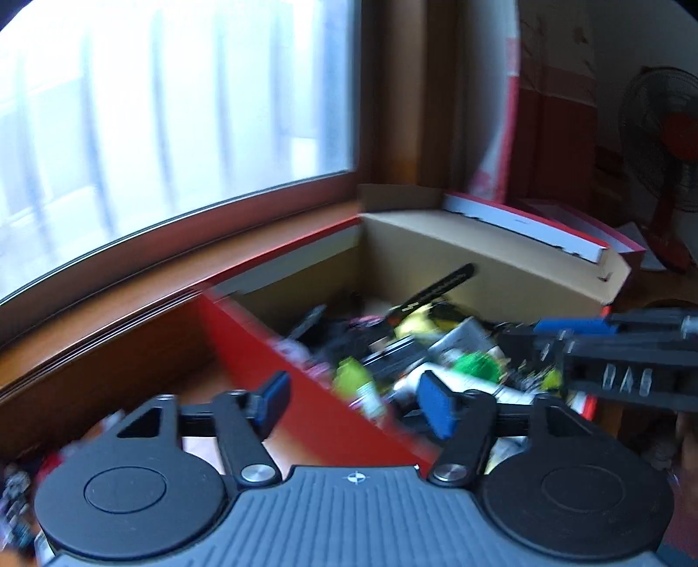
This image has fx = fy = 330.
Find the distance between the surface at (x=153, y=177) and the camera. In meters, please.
0.435 meters
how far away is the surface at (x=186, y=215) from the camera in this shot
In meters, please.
0.383 meters
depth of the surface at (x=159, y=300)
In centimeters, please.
30.0 centimeters
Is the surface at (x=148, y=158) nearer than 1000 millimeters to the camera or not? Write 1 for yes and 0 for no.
1
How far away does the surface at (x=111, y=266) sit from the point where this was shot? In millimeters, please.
321 millimeters
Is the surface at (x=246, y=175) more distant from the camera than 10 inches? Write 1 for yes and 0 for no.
1
